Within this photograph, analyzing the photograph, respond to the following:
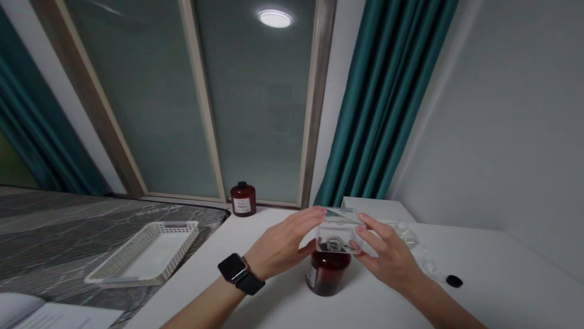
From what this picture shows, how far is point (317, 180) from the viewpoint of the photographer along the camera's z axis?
1.458 meters

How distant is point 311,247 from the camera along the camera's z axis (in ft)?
0.932

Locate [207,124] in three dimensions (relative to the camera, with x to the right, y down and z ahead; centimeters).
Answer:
(-65.8, -41.3, 153.7)

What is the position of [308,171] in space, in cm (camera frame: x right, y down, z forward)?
(14.0, 7.6, 143.3)

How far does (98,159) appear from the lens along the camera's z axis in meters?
1.931

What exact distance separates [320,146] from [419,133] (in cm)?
64.9

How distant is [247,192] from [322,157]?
0.883 m

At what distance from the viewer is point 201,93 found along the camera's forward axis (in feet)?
4.550

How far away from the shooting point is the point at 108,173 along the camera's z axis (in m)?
2.036

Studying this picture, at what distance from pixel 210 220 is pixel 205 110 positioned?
109.0 cm

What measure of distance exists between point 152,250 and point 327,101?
4.233 ft

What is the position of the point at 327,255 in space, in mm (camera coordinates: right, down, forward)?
(63, 215, 300)

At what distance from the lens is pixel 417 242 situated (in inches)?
18.16

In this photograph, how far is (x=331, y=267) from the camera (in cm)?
29.9

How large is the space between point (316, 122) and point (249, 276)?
117.5cm

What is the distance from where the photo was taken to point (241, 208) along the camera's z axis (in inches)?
22.47

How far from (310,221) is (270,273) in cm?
11.7

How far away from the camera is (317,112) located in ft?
3.993
